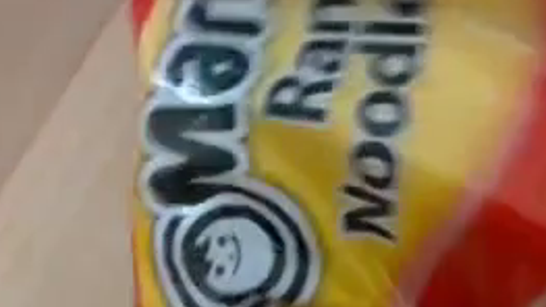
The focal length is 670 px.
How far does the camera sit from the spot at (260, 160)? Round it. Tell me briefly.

Looking through the camera, the spot at (260, 160) is about 8cm away.

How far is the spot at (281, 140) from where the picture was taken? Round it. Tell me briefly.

The distance from the camera to the spot at (281, 140) is 8cm.

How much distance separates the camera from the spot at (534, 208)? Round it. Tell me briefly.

The depth of the spot at (534, 208) is 8cm.

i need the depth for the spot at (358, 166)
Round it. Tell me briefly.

From the lens, the spot at (358, 166) is about 8cm away.

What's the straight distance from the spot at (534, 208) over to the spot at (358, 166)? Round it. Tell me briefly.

The 3D distance between the spot at (534, 208) and the spot at (358, 166) comes to 2cm.

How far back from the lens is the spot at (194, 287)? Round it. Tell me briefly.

Looking through the camera, the spot at (194, 287) is about 9cm away.

